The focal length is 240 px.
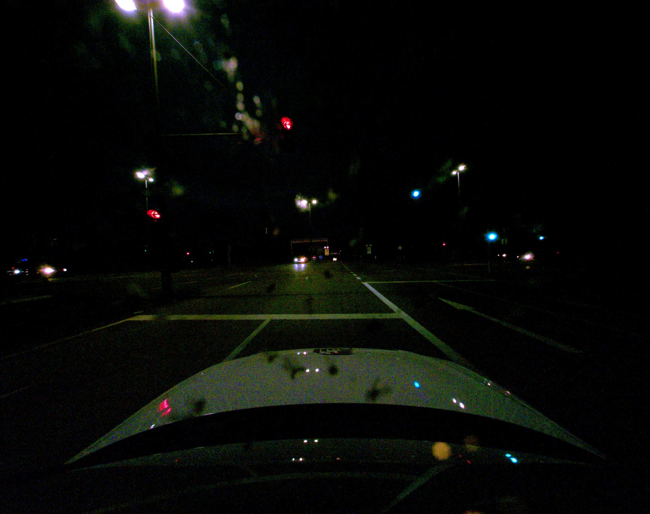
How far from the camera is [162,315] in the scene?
6.53 meters

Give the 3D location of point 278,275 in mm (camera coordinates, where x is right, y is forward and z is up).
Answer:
(-4086, 19538, -1612)

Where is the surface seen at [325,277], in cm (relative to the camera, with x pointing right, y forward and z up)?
(-27, 1704, -154)

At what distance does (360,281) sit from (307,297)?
19.1ft

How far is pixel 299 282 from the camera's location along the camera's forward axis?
14.1m

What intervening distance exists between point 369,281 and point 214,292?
8.16 meters

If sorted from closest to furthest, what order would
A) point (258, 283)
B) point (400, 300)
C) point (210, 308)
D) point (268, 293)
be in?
point (210, 308)
point (400, 300)
point (268, 293)
point (258, 283)

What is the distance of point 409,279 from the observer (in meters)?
14.3

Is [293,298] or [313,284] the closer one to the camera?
[293,298]

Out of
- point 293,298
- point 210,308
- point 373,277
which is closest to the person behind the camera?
point 210,308

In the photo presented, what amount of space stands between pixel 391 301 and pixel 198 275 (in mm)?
20019

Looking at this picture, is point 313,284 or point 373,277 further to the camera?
point 373,277

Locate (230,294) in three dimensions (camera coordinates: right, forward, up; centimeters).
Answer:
(-425, 1039, -162)

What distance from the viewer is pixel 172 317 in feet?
20.8

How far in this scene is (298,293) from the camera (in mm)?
9871

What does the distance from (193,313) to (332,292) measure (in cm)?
519

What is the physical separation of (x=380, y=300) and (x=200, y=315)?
5410mm

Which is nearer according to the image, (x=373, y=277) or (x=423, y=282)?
(x=423, y=282)

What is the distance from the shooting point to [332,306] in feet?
23.9

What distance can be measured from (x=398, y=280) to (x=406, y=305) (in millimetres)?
7184

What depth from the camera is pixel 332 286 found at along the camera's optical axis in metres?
12.1

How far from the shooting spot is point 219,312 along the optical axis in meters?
6.79

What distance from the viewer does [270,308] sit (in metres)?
7.21
